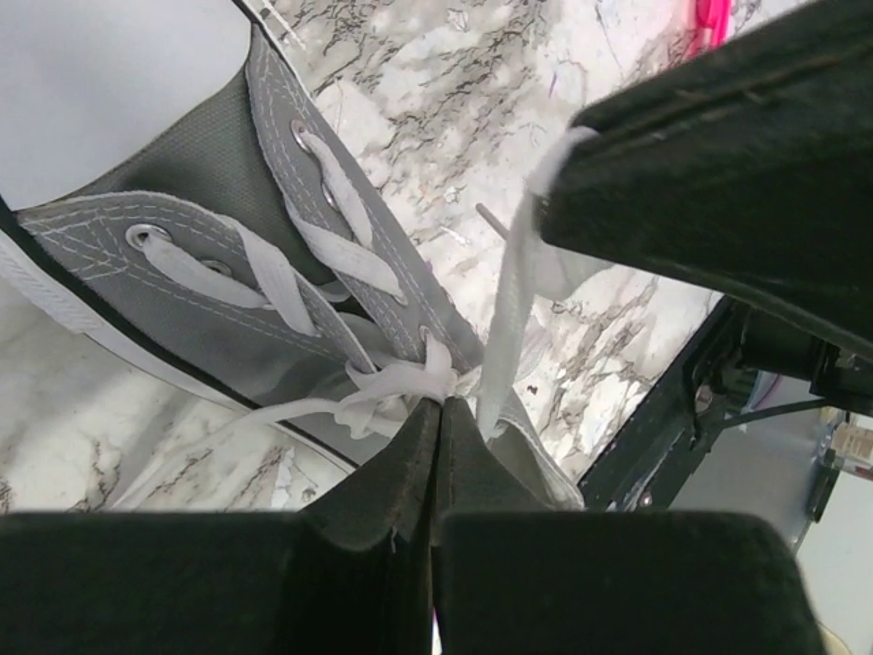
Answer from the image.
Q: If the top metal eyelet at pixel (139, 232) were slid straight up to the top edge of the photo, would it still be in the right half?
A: no
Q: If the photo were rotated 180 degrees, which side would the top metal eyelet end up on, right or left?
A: right
